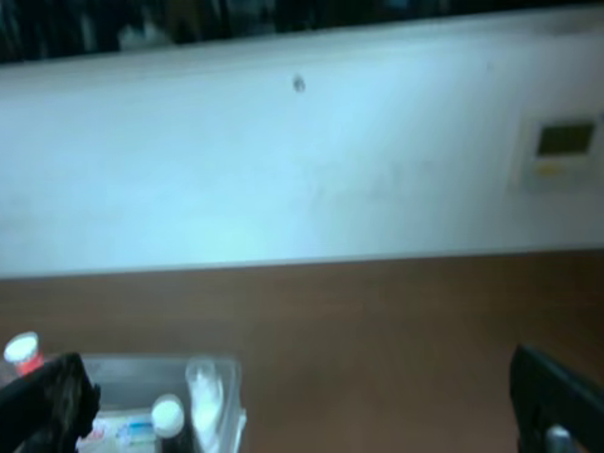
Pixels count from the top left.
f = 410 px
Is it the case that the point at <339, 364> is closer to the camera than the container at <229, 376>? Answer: no
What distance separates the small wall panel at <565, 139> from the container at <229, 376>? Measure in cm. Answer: 61.3
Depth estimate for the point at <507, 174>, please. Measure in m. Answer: 0.691
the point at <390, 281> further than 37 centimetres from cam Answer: yes
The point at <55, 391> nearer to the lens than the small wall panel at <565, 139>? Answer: yes
